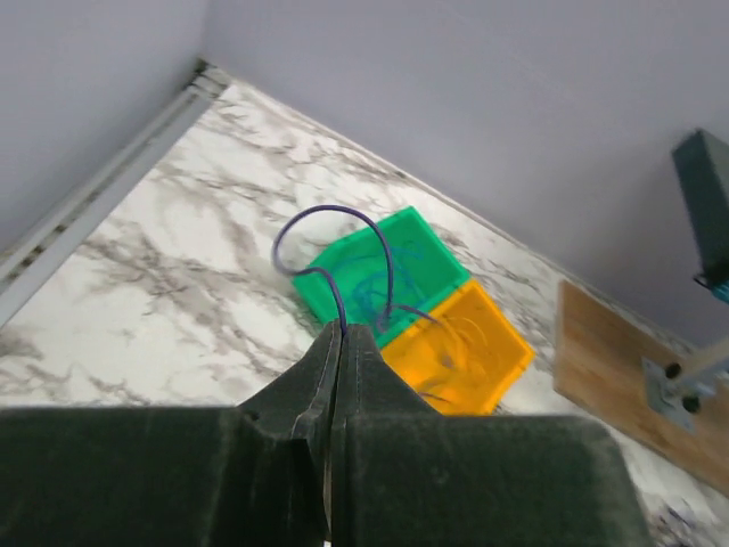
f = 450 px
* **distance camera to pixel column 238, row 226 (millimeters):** 534
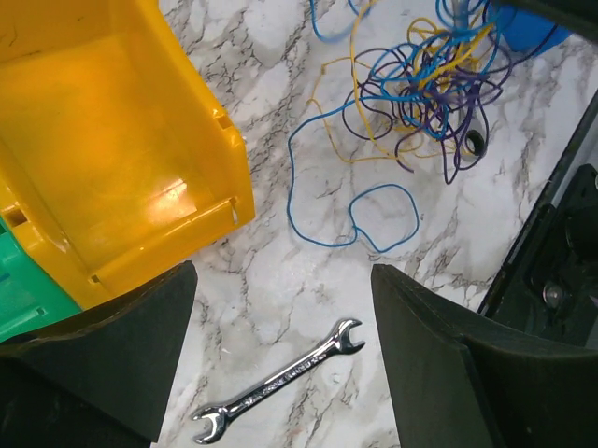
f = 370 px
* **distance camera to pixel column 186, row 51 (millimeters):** 289
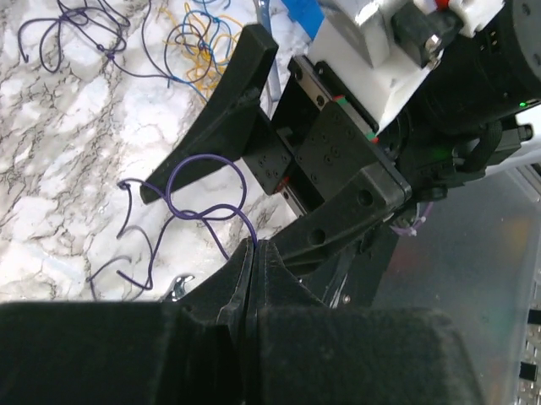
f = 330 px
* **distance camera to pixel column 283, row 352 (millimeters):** 31
